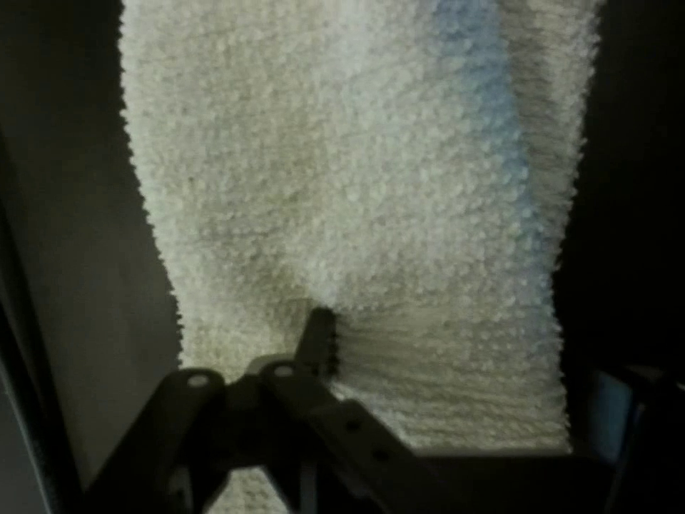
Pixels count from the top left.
Operator: From the camera, how far is the spot at 234,144 in cm?
Robot: 14.7 cm.
Operator: If I'm looking through this camera, how far away is the spot at 544,417 in cm?
Robot: 14.6 cm.
Operator: What is the distance between the camera and the spot at 621,84 in cm?
Robot: 14.6 cm.
Operator: Tell me the distance between the camera and the spot at 357,389. (in cm)
Robot: 15.2 cm.
Operator: How far would I have to move to get from the spot at 621,84 to the spot at 234,144 in a straight line in cm?
Robot: 10.8 cm.
Operator: Give me the range from the camera to the spot at 477,115. (in cm)
Robot: 13.3 cm.
